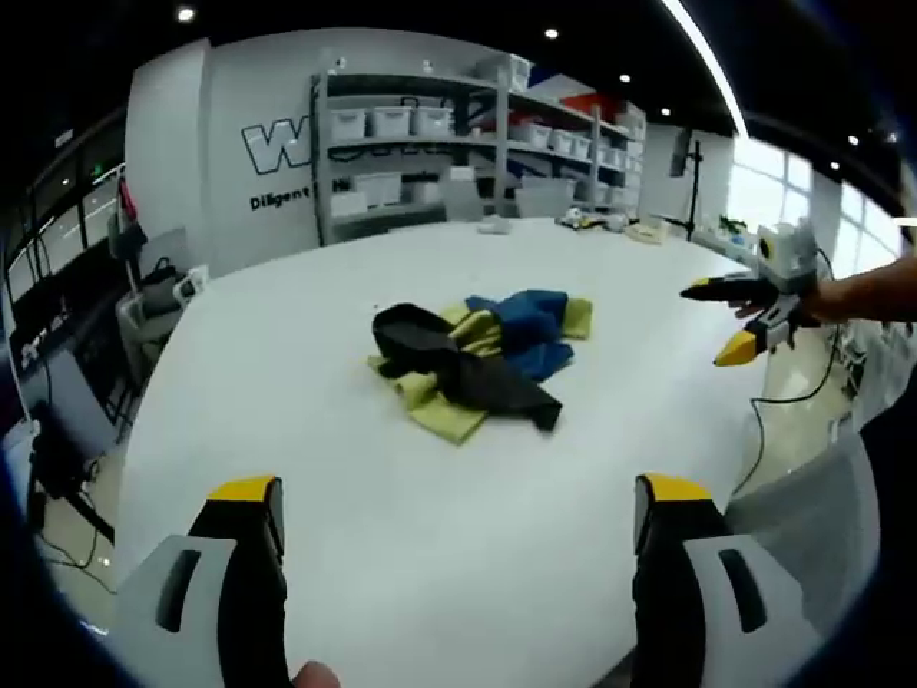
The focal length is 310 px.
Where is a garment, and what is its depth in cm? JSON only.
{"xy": [444, 364], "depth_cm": 34.4}
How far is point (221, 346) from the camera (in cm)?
42.5
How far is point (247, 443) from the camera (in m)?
0.264
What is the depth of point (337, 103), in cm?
179.0
